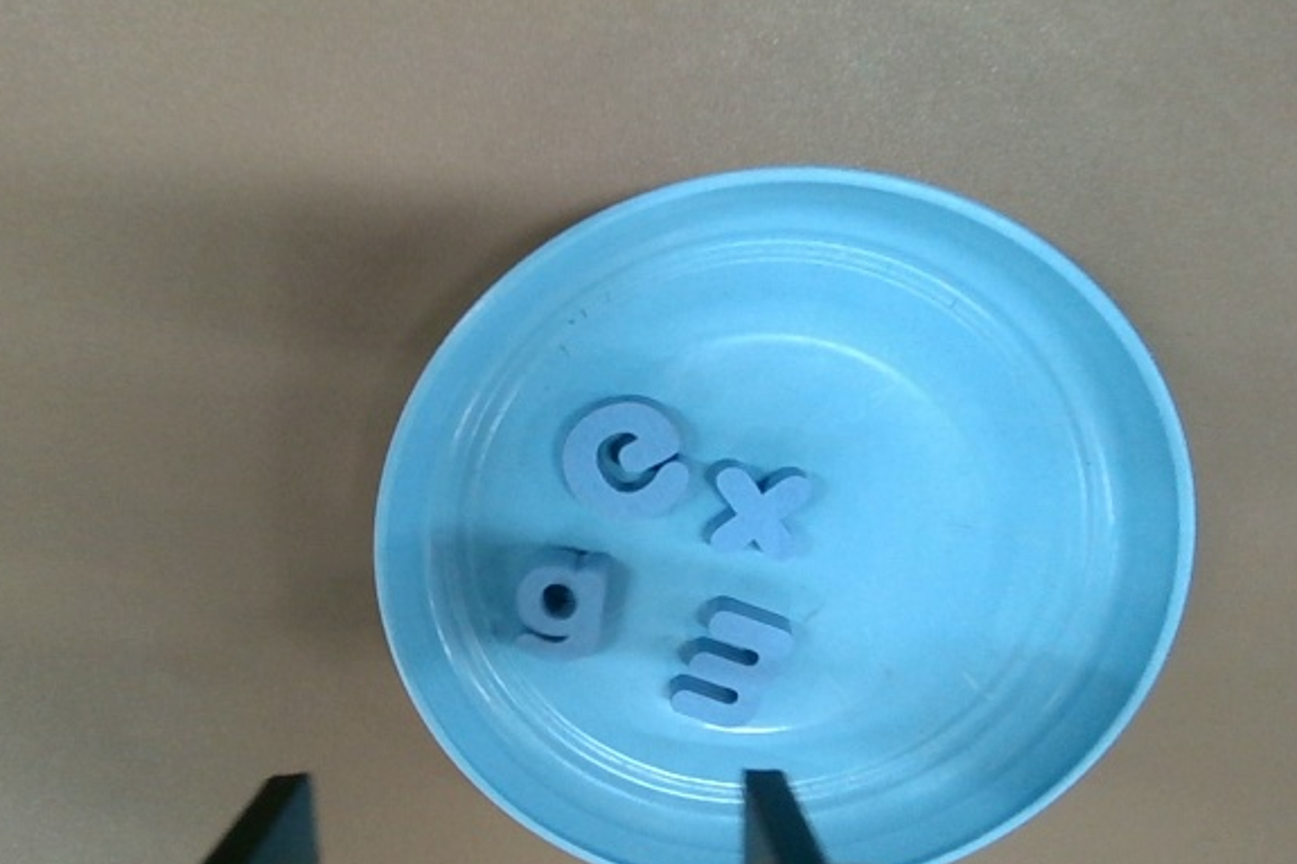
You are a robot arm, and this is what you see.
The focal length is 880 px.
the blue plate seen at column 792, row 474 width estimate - 19.4 cm.
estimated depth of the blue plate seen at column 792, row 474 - 22.2 cm.
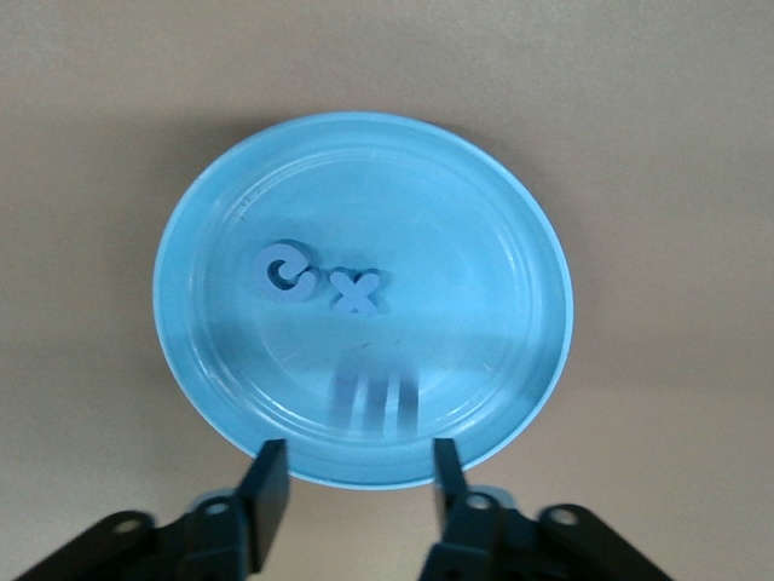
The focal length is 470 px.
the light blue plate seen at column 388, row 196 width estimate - 19.2 cm.
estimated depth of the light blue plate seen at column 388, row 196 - 21.5 cm.
